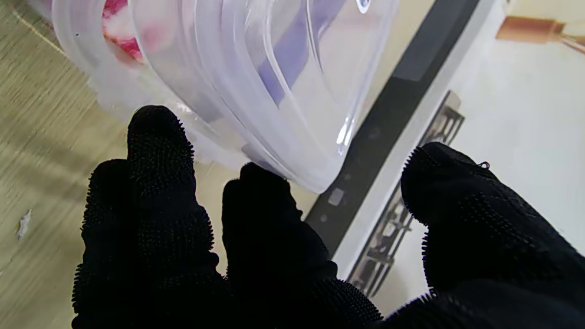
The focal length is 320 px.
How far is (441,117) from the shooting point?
513mm

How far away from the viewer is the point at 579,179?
0.451m

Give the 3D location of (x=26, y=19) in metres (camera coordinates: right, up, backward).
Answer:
(-0.103, 0.057, -0.123)

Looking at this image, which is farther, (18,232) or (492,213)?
(18,232)

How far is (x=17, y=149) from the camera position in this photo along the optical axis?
0.141 meters

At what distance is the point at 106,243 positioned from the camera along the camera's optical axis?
8.8 cm

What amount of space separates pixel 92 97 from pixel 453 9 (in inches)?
24.62

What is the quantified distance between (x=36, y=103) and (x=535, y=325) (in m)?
0.181

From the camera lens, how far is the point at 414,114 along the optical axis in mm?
526

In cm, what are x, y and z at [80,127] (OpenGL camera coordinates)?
(-10.5, 1.9, -15.9)

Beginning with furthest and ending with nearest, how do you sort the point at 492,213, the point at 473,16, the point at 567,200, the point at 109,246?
the point at 473,16 → the point at 567,200 → the point at 109,246 → the point at 492,213

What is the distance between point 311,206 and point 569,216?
0.358 m

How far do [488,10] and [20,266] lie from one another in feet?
2.314

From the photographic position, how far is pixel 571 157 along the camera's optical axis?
0.465m

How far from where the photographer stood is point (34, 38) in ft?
0.418

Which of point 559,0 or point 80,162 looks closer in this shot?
point 80,162

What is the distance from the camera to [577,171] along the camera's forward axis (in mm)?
457

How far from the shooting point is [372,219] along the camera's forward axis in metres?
0.478

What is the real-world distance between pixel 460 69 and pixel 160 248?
0.587 meters

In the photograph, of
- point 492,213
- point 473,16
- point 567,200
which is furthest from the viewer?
point 473,16

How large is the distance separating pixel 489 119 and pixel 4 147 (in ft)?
1.912

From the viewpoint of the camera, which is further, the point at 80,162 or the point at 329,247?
the point at 329,247

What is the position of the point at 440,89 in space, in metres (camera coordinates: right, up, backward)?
(0.247, 0.125, -0.530)
